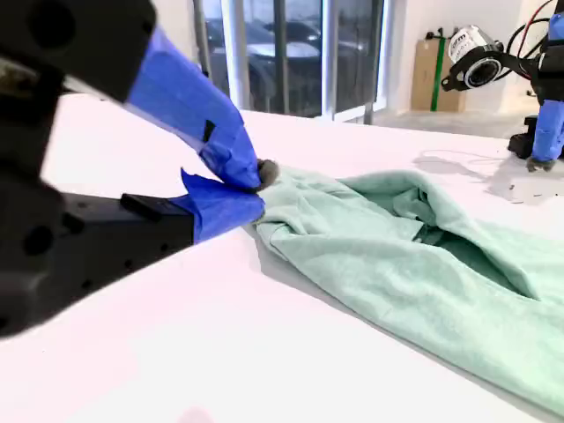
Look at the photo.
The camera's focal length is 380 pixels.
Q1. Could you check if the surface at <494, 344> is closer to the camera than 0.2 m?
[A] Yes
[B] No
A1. A

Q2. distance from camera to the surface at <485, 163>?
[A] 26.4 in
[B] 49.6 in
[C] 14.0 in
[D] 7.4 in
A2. C

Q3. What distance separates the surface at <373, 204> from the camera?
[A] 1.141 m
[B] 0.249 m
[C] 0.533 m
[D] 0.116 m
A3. B

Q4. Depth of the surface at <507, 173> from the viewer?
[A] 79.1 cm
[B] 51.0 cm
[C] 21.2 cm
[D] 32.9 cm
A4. D

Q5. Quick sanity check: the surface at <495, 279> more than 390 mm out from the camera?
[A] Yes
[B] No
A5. B

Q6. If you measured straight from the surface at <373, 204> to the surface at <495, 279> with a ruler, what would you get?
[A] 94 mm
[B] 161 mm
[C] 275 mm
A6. A

